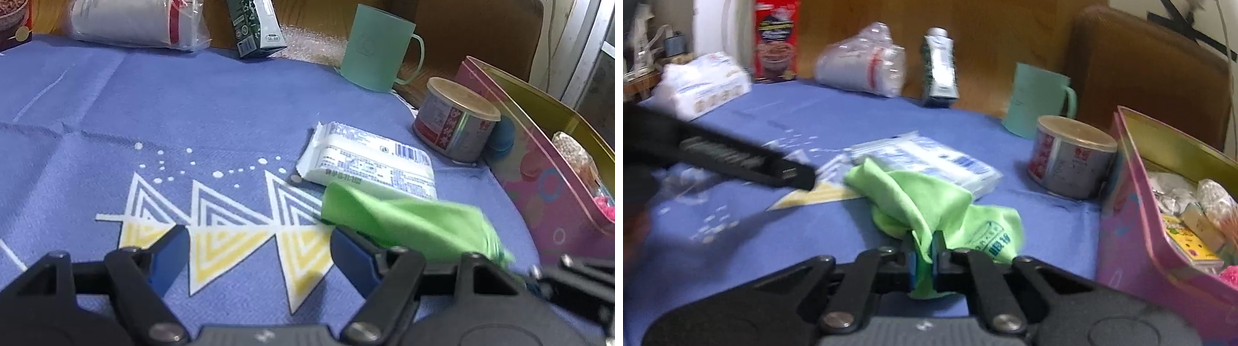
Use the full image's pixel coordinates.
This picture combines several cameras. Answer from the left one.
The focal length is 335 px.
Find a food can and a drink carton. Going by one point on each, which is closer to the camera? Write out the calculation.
Food can: pixel (457, 125), depth ≈ 27.4 cm
Drink carton: pixel (253, 6), depth ≈ 36.8 cm
Comparison: 27.4 < 36.8
Answer: food can
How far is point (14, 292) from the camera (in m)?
0.062
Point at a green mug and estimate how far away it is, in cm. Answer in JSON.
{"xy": [380, 55], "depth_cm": 38.4}
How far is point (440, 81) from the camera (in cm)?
31.6
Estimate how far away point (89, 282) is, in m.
0.085
